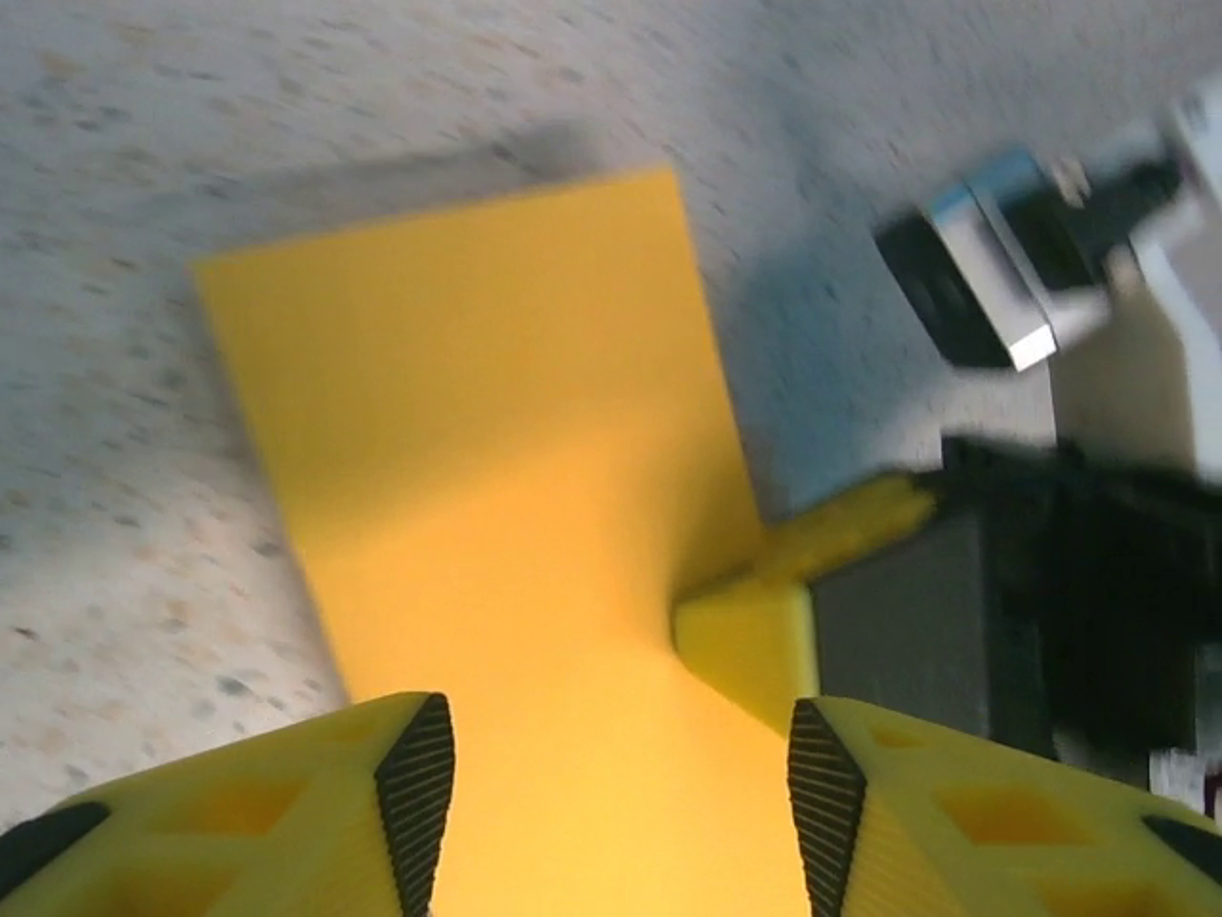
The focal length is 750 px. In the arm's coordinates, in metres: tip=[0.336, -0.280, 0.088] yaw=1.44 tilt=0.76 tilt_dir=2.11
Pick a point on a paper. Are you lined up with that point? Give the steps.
Paper: at (497, 476)
Where the gripper would land, going straight down: (420, 622)
Error right in the picture ≈ 0.014 m
Error up in the picture ≈ 0.028 m
Picture right, in the arm's axes = (cos(yaw), sin(yaw)) = (cos(1.44), sin(1.44)) = (0.130, 0.991)
Picture up, in the arm's axes = (-sin(yaw), cos(yaw)) = (-0.991, 0.130)
Move = error right × picture right + error up × picture up = 0.014 × (0.130, 0.991) + 0.028 × (-0.991, 0.130) = (-0.026, 0.018) m
Target = tip + move = (0.336, -0.280) + (-0.026, 0.018) = (0.310, -0.262) m
Length of the move = √((-0.026)² + 0.018²) = 0.032 m
Lined up (within 0.02 m)? 0.032 ≥ 0.02, so no
